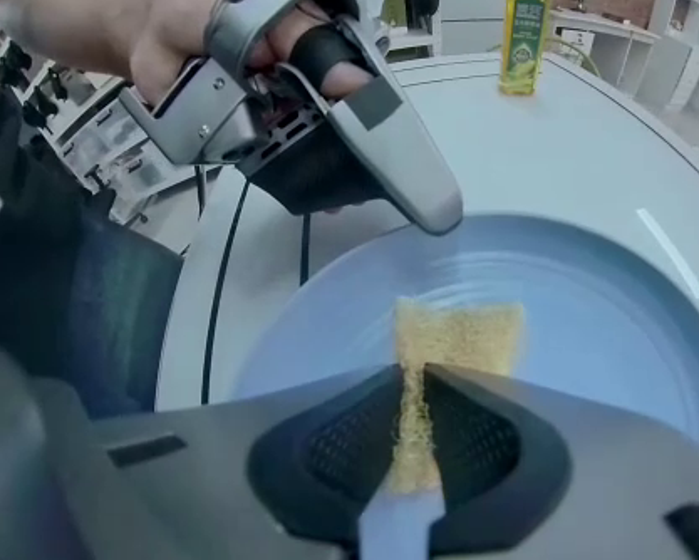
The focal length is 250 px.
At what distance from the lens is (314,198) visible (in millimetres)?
154

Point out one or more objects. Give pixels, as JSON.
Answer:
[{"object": "yellow sponge", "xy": [456, 339]}]

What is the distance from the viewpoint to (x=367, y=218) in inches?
7.69

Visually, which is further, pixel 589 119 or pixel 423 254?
pixel 589 119

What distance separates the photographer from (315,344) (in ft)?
0.474

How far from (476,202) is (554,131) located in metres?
0.151

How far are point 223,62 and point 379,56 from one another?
69 mm

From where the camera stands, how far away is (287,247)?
0.205m

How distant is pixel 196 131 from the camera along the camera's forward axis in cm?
10.5

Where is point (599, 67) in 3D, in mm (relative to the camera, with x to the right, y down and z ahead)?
(2087, -1825, 1017)

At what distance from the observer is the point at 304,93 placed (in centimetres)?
9.6

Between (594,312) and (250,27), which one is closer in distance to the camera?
(250,27)

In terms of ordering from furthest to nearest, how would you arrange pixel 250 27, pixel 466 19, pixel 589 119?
pixel 466 19
pixel 589 119
pixel 250 27

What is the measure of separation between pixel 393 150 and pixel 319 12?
2.75 inches

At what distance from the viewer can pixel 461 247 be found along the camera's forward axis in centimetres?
13.6

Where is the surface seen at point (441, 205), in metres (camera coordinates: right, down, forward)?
(0.042, -0.034, 0.108)

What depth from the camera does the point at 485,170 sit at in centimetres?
18.4

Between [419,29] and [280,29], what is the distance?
1.791 m
